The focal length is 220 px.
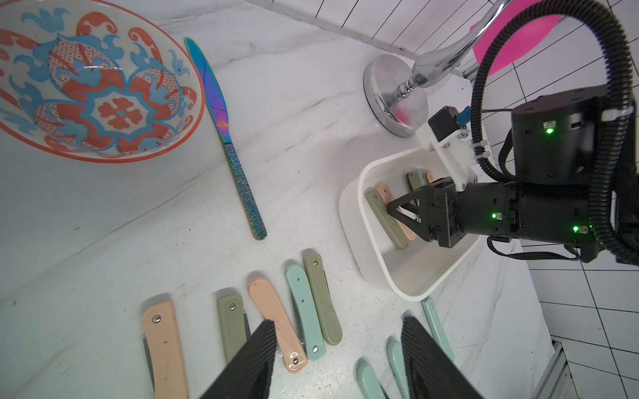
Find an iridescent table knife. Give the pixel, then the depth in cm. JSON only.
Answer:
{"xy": [224, 131], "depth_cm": 24.7}

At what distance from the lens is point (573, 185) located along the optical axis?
0.641ft

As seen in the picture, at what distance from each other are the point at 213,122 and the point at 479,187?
1.004ft

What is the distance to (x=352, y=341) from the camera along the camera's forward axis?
276mm

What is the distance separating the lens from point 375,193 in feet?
1.133

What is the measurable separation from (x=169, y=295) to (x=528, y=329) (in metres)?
0.705

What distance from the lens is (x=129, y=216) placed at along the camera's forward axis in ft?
0.630

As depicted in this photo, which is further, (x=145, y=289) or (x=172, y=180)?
(x=172, y=180)

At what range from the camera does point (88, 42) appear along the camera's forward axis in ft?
0.588

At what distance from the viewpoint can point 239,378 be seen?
63 millimetres

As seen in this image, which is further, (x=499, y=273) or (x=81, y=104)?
(x=499, y=273)

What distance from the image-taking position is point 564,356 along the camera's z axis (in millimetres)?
566

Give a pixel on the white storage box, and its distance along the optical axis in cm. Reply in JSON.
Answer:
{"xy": [349, 207], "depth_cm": 26.9}

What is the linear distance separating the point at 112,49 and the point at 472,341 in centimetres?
59.6

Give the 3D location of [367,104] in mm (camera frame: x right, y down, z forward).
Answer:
(65, -157, 392)

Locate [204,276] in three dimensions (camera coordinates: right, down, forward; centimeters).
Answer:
(-11.9, 6.7, 21.0)

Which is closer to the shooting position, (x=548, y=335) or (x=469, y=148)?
(x=469, y=148)

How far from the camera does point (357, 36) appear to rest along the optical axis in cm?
45.1

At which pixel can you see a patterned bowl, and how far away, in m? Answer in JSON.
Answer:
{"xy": [93, 82], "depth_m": 0.189}

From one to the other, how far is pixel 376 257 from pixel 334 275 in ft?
0.217
